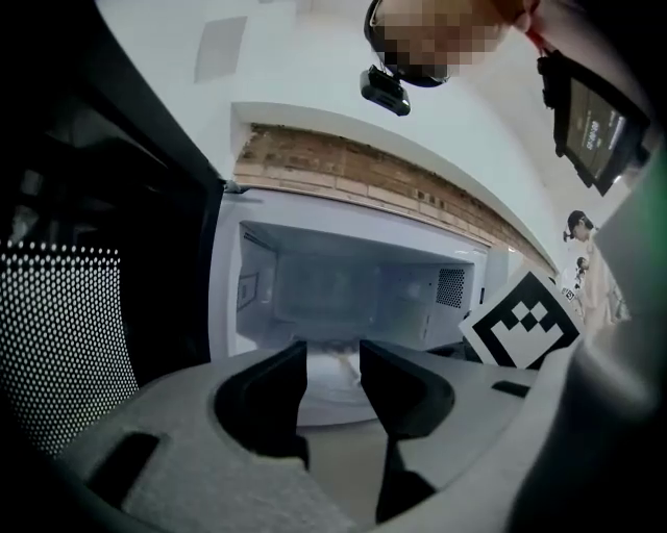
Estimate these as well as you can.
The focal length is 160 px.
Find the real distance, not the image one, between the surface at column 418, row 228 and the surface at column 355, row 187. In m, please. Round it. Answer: 0.45 m.
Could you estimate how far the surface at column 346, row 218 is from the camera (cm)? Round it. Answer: 14 cm.
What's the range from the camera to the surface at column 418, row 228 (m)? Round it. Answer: 0.15 m.
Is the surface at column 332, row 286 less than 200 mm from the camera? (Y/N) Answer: N.
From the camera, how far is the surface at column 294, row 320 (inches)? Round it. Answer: 15 in.
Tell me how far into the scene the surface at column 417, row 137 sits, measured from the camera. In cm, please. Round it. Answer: 42 cm.
